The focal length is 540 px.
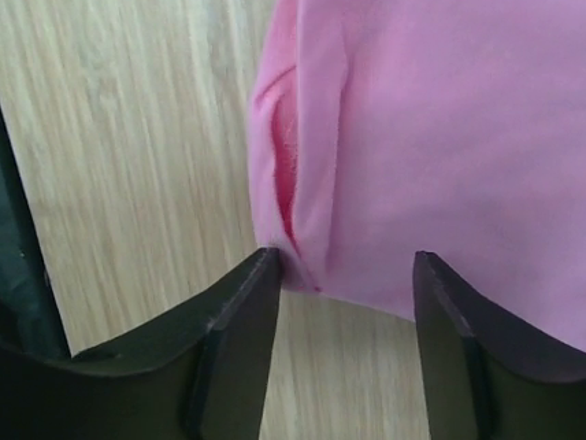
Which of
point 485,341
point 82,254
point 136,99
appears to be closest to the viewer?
point 485,341

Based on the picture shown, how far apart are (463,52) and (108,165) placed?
0.337 feet

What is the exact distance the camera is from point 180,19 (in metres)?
0.140

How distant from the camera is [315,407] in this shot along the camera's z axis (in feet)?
0.595

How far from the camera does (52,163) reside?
0.160 meters

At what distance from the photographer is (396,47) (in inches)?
5.28

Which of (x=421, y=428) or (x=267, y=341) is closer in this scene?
(x=267, y=341)

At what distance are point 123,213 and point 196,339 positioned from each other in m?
0.088

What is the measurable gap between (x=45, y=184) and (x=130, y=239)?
2.8 centimetres

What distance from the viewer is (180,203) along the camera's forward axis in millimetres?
160

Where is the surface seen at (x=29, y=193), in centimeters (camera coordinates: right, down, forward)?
(-7.6, -0.8, 16.5)

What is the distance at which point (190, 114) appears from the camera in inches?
5.88

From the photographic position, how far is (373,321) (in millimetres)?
166

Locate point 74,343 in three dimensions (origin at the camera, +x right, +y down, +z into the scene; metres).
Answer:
(-0.070, 0.040, 0.184)

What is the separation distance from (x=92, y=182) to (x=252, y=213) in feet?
0.155

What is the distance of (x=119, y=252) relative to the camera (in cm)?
16.9

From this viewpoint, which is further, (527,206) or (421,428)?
(421,428)

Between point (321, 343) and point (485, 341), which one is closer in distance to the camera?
point (485, 341)

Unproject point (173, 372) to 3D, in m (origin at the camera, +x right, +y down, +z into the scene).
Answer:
(-0.015, 0.019, 0.069)

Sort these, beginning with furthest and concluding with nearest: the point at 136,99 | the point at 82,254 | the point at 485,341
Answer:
the point at 82,254 → the point at 136,99 → the point at 485,341

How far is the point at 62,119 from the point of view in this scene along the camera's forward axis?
6.10 inches

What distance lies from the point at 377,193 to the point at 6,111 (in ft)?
0.346

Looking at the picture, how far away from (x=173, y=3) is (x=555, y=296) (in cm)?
13.6
